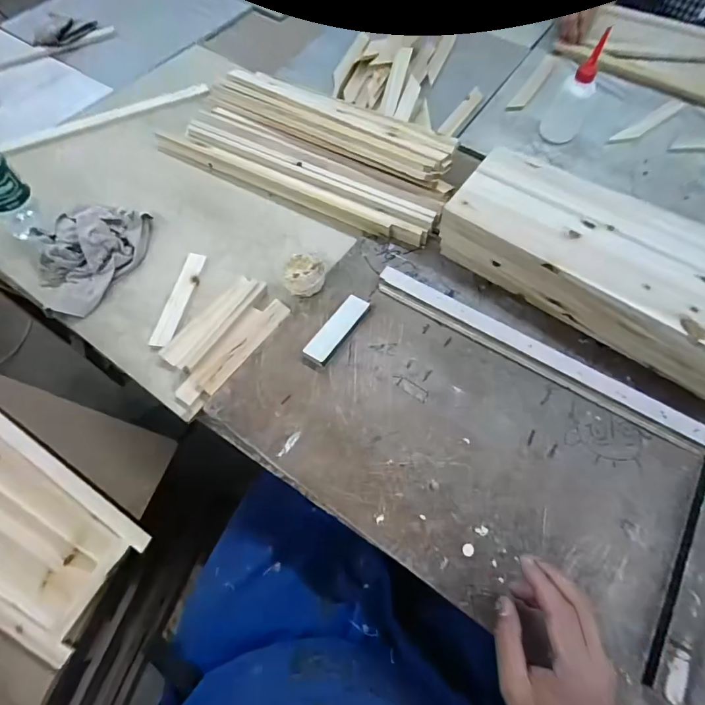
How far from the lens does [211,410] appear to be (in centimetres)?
49.0

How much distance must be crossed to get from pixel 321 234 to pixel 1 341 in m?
1.195

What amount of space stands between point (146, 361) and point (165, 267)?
5.86 inches

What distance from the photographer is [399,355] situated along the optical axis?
0.529 m

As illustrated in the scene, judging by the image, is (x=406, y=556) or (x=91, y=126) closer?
(x=406, y=556)

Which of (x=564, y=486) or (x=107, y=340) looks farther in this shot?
(x=107, y=340)

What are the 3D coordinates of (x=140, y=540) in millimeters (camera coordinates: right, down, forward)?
(-353, 314, 661)

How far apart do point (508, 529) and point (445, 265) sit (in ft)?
1.192

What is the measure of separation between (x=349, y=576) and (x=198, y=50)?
0.971 m

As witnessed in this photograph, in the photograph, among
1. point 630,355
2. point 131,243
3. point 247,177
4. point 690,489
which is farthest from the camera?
point 247,177

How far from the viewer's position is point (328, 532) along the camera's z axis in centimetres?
54.5

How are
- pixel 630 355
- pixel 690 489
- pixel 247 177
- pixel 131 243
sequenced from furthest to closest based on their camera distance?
1. pixel 247 177
2. pixel 131 243
3. pixel 630 355
4. pixel 690 489

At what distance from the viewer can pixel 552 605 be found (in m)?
0.326

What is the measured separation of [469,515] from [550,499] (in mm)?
95

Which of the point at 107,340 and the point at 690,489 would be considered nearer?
the point at 690,489

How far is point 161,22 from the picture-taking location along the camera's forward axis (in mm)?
877

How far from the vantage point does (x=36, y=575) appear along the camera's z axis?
65.3 centimetres

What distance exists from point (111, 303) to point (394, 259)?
0.414 metres

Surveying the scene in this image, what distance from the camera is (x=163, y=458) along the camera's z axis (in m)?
0.720

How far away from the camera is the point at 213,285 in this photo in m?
0.576

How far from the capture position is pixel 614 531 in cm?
43.6

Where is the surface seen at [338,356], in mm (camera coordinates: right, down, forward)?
(-18, 6, 528)

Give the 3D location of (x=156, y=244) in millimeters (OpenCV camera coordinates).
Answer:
(-295, -162, 597)
